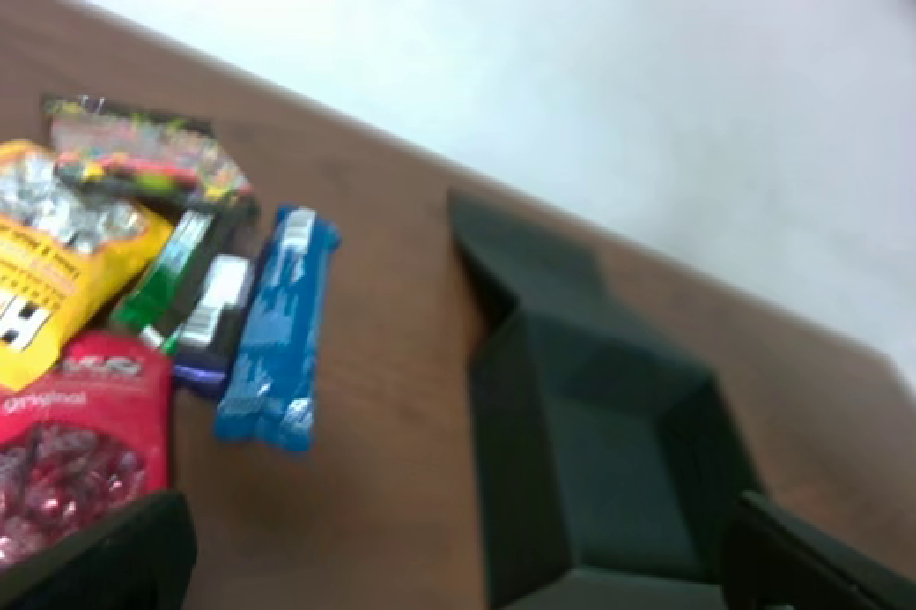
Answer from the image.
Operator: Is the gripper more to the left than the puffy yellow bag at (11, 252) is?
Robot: nope
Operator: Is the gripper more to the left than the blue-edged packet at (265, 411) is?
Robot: nope
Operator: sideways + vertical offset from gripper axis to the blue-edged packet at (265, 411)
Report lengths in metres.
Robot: Move the gripper 0.104 metres left and 0.114 metres down.
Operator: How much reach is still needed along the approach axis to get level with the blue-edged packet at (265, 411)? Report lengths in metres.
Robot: That'd be 0.192 metres.
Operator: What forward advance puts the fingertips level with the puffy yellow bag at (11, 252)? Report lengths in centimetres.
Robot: 18.3 centimetres more.
